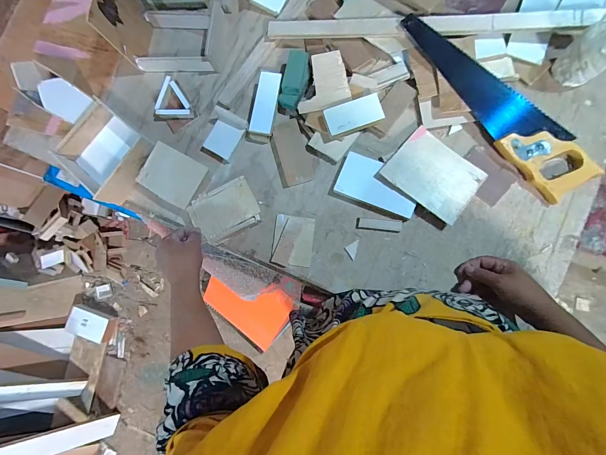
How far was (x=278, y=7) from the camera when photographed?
0.617 m

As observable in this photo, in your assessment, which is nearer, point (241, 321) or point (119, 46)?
point (119, 46)

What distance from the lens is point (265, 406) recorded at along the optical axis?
0.736 feet

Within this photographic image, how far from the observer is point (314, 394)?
0.211 m

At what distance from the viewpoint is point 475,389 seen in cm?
20.5

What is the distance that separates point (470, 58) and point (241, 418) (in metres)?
0.623

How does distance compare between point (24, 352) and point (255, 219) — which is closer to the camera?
point (255, 219)

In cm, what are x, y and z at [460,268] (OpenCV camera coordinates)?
(26.3, 6.9, 50.9)

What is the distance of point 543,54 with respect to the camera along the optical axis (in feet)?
1.759

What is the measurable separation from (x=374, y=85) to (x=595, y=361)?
0.497m

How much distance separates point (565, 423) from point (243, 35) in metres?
0.738

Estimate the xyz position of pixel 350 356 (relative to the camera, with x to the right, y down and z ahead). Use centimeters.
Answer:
(3.6, 9.8, 23.2)

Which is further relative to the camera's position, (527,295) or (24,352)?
(24,352)

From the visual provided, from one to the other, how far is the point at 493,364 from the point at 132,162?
62.0cm

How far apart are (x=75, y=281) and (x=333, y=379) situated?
4.929ft

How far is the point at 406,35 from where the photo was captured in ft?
1.800

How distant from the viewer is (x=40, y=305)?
1.233 meters

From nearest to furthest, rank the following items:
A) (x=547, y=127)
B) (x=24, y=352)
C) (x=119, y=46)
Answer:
1. (x=547, y=127)
2. (x=119, y=46)
3. (x=24, y=352)

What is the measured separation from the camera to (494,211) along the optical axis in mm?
523

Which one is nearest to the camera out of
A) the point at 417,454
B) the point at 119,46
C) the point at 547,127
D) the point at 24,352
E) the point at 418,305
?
the point at 417,454

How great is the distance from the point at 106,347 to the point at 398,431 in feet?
4.928

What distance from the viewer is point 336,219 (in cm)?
55.6

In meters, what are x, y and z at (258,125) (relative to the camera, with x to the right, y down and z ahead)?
(-0.083, -0.191, 0.570)
